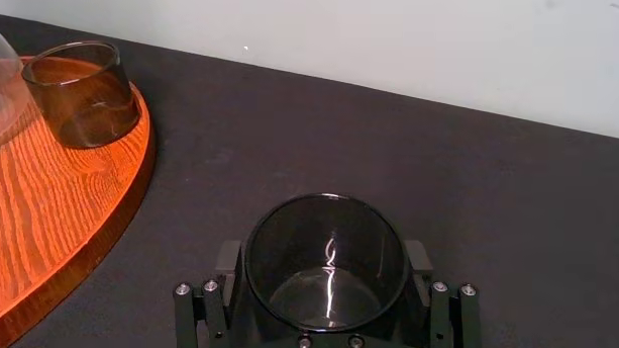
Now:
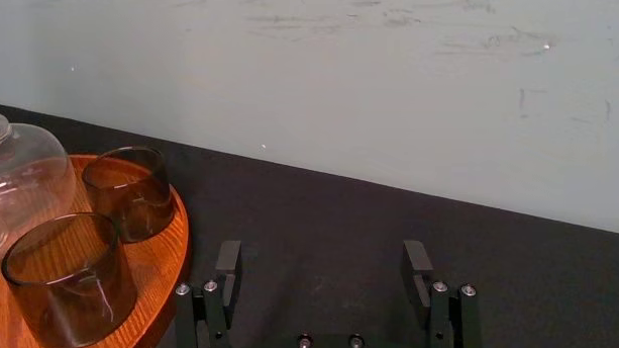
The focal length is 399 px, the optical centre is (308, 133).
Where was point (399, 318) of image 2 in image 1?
hidden
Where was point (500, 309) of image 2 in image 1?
[499, 223]
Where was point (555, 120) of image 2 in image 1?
[589, 8]
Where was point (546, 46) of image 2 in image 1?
out of view
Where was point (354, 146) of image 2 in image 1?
[346, 45]
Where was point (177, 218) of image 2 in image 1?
[141, 122]
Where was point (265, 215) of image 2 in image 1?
[240, 121]
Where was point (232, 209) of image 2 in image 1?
[205, 115]
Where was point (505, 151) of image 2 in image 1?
[522, 48]
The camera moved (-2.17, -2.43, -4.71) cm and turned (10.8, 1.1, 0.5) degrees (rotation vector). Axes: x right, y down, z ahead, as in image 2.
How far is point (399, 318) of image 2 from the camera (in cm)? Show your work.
Match in image 1: hidden, so can't triangulate
Estimated depth ≈ 27.0 cm
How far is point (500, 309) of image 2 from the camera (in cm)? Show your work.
Match in image 1: (499, 223)
Lens distortion: small
Without the rotation = (499, 223) rotated by (-10.8, -1.1, -0.5) degrees = (502, 304)
Shift in y = 304 - 309 = -5 px, too small to triangulate
Estimated depth ≈ 27.4 cm
